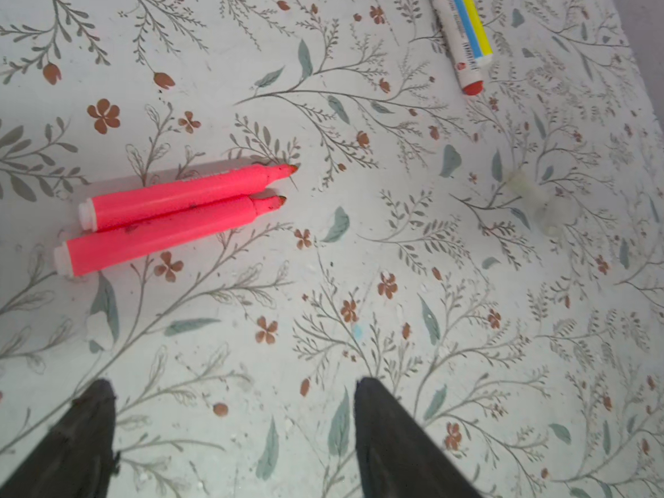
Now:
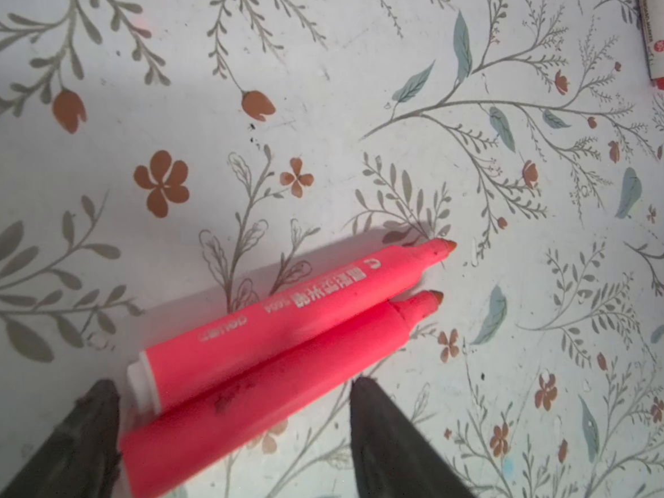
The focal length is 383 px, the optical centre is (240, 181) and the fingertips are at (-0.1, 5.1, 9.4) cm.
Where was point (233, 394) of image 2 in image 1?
[138, 226]
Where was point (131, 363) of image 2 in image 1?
[81, 202]
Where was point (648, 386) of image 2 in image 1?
[483, 299]
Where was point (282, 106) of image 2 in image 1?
[179, 82]
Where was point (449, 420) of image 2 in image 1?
[306, 288]
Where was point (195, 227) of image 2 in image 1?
[123, 141]
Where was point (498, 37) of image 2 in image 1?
[332, 55]
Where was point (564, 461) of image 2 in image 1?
[407, 338]
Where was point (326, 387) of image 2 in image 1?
[200, 235]
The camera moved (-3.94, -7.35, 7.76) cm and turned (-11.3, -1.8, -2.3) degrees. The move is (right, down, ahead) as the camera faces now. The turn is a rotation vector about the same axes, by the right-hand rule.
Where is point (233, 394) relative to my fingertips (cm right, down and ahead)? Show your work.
Match in image 1: (138, 226)
Lens distortion: small
Without the rotation = (138, 226) rotated by (11.3, 1.8, 2.3) degrees = (151, 146)
Shift in y = 146 - 394 = -248 px
Pixels from centre = 146 - 181 = -35 px
Depth = (focal length * move down - pixels from centre * move ahead) / shift = (383 * (-7.35) - (-35) * 7.76) / (-248) = (-2815.05 - (-271.6)) / (-248) = -2543.45 / (-248) = 10.3 cm
Right of the camera ~ -0.1 cm
Down from the camera ~ 5.4 cm
From the fingertips = (right, down, depth) - fingertips = (-0.1, 5.4, 10.3) - (-0.1, 5.1, 9.4) = (0.0, 0.3, 0.9) cm
If I closed now, would that point be between the fingertips? maybe
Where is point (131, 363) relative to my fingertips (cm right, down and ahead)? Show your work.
Match in image 1: (81, 202)
Lens distortion: small
Without the rotation = (81, 202) rotated by (11.3, 1.8, 2.3) degrees = (94, 120)
Shift in y = 120 - 363 = -243 px
Pixels from centre = 120 - 181 = -61 px
Depth = (focal length * move down - pixels from centre * move ahead) / shift = (383 * (-7.35) - (-61) * 7.76) / (-243) = (-2815.05 - (-473.36)) / (-243) = -2341.69 / (-243) = 9.6 cm
Right of the camera ~ -2.7 cm
Down from the camera ~ 4.3 cm
From the fingertips = (right, down, depth) - fingertips = (-2.7, 4.3, 9.6) - (-0.1, 5.1, 9.4) = (-2.6, -0.8, 0.2) cm
If I closed now, would that point be between the fingertips? maybe
